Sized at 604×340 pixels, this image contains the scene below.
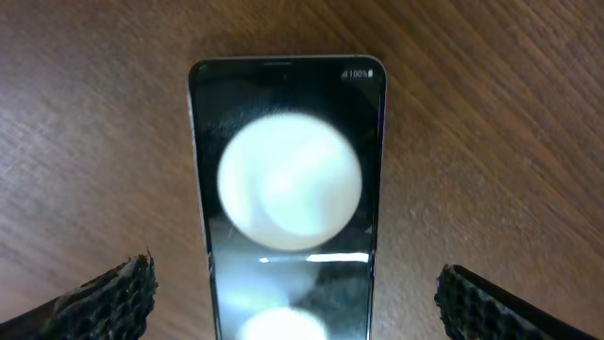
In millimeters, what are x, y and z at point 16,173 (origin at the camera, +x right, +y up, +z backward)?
(-124, -1, -131)

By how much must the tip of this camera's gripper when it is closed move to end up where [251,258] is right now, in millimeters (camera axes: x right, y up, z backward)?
(-21, -4, -36)

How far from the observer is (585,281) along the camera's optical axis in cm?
14.8

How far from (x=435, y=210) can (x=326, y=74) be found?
0.255 ft

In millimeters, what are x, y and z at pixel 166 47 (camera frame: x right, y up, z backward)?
(-53, 48, -119)

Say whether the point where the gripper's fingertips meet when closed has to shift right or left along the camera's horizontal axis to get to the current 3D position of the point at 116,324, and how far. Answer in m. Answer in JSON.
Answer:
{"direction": "left", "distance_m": 0.047}

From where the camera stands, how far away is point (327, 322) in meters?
0.142

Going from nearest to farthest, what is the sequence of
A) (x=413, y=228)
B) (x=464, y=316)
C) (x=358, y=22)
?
(x=464, y=316)
(x=358, y=22)
(x=413, y=228)

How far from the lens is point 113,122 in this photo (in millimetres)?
126

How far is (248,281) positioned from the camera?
5.32 inches

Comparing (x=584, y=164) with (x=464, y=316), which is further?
(x=584, y=164)

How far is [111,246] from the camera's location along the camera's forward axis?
141 mm

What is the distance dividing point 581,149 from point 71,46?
21.5 centimetres

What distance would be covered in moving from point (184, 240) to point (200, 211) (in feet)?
0.055

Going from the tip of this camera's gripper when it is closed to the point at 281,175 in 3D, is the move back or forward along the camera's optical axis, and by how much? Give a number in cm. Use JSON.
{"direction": "forward", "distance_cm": 2.6}

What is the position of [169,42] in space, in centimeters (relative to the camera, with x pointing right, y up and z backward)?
(-5.2, 5.0, -11.8)

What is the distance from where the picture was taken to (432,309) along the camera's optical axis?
5.94 inches

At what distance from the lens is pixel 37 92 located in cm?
12.3

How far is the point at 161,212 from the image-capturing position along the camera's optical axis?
5.37 inches

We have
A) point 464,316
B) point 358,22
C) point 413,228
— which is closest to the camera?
point 464,316

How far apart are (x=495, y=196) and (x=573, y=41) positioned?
2.67 inches

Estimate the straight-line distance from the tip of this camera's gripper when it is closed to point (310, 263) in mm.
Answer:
38

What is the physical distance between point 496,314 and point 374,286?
0.262ft

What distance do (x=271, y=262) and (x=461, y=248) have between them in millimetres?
89

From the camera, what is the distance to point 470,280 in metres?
0.083

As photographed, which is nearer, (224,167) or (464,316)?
(464,316)

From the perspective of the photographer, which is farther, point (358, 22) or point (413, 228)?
point (413, 228)
